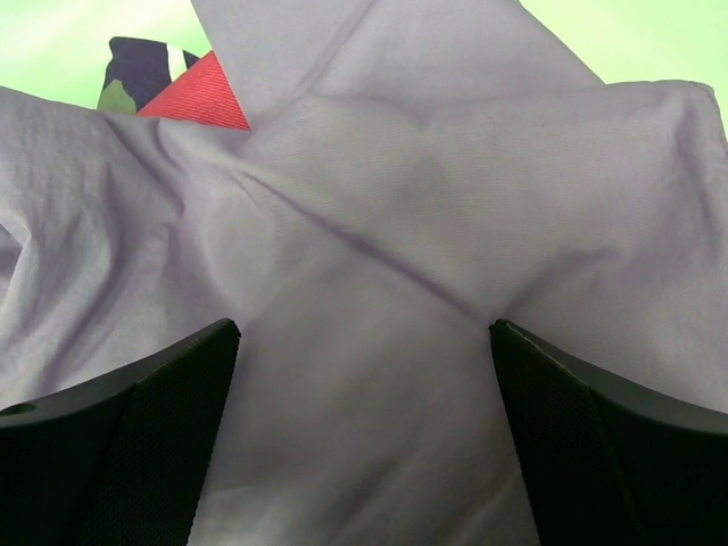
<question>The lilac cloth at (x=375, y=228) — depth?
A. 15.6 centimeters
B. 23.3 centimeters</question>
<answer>A</answer>
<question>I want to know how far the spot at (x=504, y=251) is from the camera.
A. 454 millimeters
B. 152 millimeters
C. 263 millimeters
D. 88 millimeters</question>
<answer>B</answer>
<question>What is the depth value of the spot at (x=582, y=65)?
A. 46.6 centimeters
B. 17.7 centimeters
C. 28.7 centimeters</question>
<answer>B</answer>
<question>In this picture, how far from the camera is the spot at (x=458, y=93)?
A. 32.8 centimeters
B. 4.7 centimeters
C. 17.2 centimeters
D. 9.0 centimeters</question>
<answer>C</answer>
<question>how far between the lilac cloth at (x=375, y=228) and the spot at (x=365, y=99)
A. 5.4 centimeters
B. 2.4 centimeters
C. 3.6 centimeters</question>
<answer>A</answer>
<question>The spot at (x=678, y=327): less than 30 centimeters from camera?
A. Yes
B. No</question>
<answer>A</answer>
